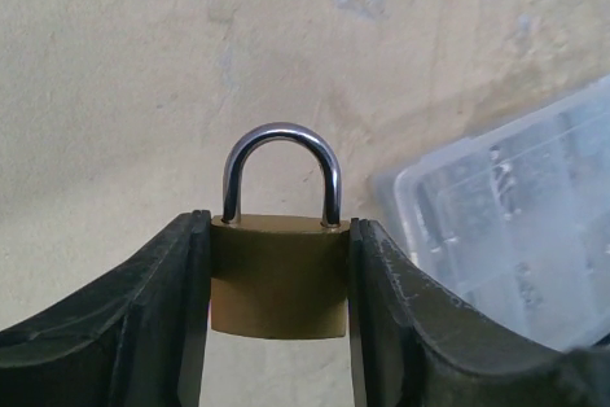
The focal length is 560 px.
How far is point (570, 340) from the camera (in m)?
0.30
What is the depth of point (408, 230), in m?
0.27
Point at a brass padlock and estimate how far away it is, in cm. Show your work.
Position in the image: (277, 253)
Edge pixels: (278, 339), (281, 123)
Size in the image = √((281 - 278)² + (339 - 123)²) = 216 px
True size ≈ 5.6 cm
Depth = focal length × true size / size in the image = 560 × 5.6 / 216 = 14.5 cm
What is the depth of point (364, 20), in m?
0.29
